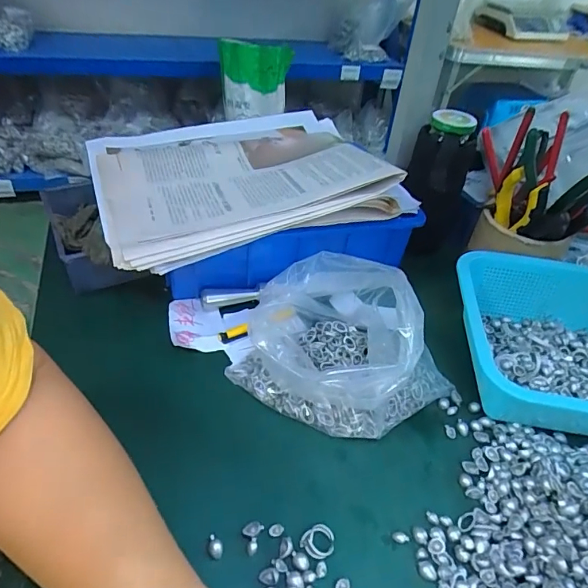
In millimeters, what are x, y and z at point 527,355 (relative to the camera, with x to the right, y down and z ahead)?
(231, 61, 447)

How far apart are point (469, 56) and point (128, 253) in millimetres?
1458

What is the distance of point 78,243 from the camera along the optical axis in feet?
1.520

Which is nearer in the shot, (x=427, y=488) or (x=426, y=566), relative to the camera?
(x=426, y=566)

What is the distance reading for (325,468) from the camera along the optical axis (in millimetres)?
357

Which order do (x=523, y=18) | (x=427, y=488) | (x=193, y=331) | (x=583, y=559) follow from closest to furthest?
(x=583, y=559), (x=427, y=488), (x=193, y=331), (x=523, y=18)

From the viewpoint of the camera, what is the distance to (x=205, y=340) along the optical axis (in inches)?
17.42

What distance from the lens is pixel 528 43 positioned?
1.624m

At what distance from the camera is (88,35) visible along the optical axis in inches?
82.56

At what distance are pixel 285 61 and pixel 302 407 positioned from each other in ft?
3.901

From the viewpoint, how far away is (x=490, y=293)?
47.5 centimetres

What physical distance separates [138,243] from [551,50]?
6.083 feet

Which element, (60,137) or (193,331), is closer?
(193,331)

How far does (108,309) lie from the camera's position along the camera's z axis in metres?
0.492

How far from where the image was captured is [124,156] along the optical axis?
524mm

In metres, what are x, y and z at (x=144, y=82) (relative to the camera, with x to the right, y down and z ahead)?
(-0.722, -1.022, 2.189)

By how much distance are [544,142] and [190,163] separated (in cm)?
39.4

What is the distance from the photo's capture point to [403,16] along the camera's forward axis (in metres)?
1.404

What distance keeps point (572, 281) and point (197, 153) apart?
0.441m

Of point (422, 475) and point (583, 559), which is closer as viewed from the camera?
point (583, 559)

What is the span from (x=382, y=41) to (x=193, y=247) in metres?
1.405

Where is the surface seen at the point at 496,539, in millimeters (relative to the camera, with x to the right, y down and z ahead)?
(144, 174, 321)

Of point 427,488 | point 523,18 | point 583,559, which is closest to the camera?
point 583,559
